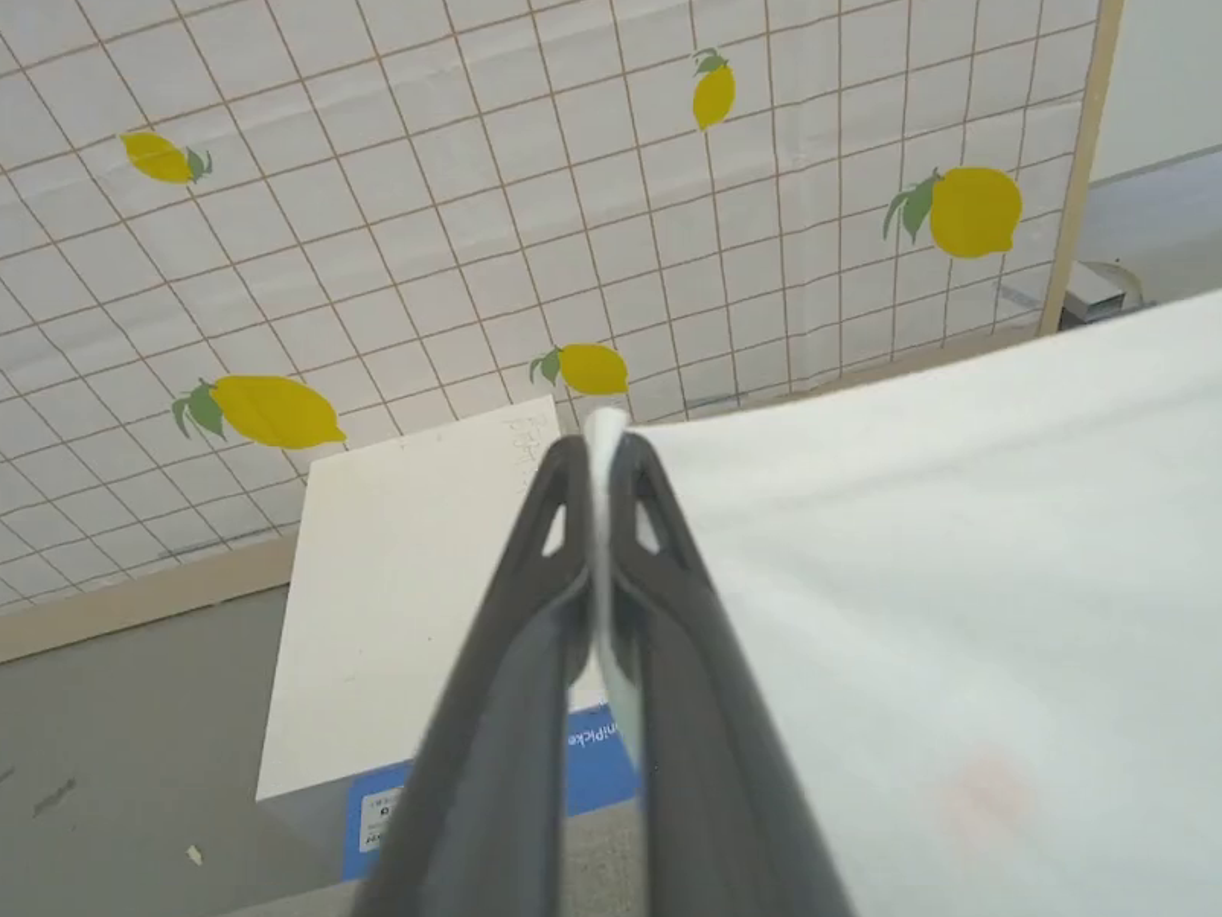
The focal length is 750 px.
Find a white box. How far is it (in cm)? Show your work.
Location: (422, 602)
Endpoints: (278, 816), (447, 426)
Size in pixels = sqrt((447 - 278)**2 + (816 - 426)**2) = 425 px
True size ~ 31.4 cm
Depth = focal length * true size / size in pixels = 750 * 31.4 / 425 = 55.4 cm
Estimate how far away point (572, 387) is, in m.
0.658
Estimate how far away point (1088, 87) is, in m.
0.558
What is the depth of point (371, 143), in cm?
50.3
